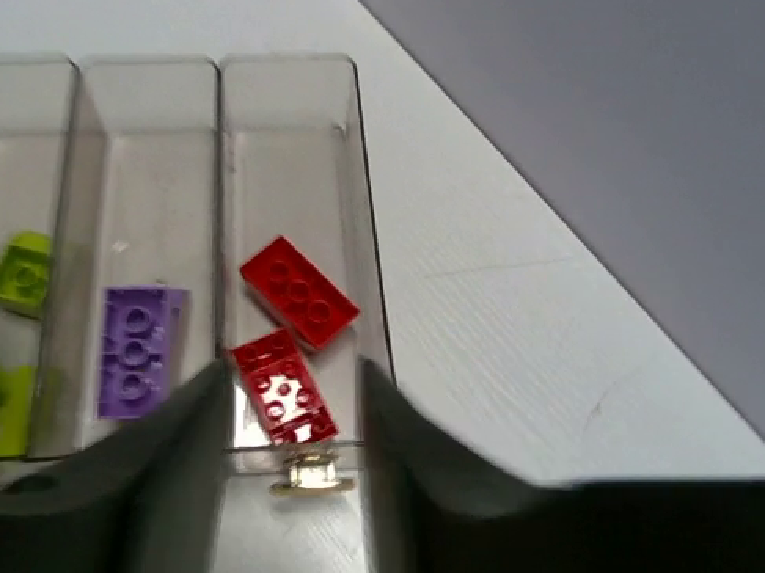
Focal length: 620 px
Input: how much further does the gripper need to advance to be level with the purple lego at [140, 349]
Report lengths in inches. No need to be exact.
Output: Approx. 4 inches.
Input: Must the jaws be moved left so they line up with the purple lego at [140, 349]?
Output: Yes
